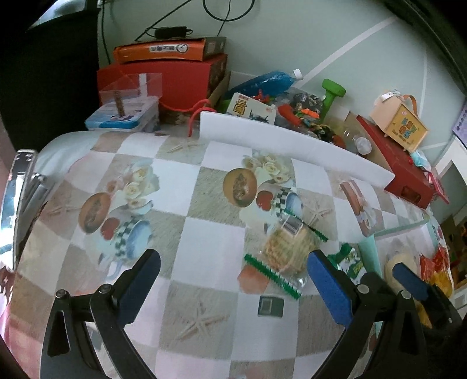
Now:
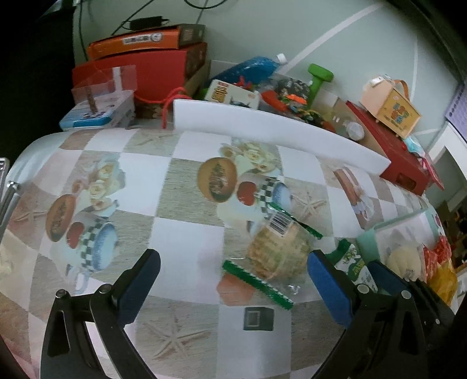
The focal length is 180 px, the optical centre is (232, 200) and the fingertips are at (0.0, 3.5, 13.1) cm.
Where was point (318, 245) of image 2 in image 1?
[323, 247]
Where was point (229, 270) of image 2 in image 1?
[249, 262]
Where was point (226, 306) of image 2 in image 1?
[245, 294]
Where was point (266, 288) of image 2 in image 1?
[279, 279]
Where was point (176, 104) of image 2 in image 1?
[202, 116]
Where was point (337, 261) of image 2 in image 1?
[339, 261]
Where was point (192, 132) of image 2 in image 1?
[217, 143]
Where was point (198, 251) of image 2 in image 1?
[222, 246]
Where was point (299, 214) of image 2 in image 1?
[308, 219]
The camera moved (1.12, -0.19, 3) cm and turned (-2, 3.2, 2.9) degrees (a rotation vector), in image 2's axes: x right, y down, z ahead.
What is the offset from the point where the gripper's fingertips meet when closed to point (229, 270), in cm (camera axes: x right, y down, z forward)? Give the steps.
Match in image 1: (249, 262)
Lens distortion: small
Without the rotation = (249, 262) rotated by (2, -3.2, -2.9) degrees = (242, 254)
Disparity in y = 254 - 270 = -16 px
Pixels from centre = 254 - 200 = 54 px
Depth = (focal length * move down - pixels from centre * move ahead) / disparity = (180 * (-0.19) - 54 * 3) / (-16) = (-34.2 - 162) / (-16) = -196.2 / (-16) = 12.3 cm
Right of the camera ~ -0.2 cm
Down from the camera ~ 5.0 cm
From the fingertips = (right, down, depth) - fingertips = (-0.2, 5.0, 12.3) - (0.0, 3.5, 13.1) = (-0.2, 1.5, -0.8) cm
Would closing now pinch that exact spot? maybe
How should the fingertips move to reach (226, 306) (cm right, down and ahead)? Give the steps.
Match in image 1: (245, 294)
Lens distortion: too large to triangulate
Depth ~ 11.9 cm
Right of the camera ~ -0.4 cm
Down from the camera ~ 8.0 cm
From the fingertips = (right, down, depth) - fingertips = (-0.4, 8.0, 11.9) - (0.0, 3.5, 13.1) = (-0.4, 4.5, -1.2) cm
Would closing now pinch that exact spot? no
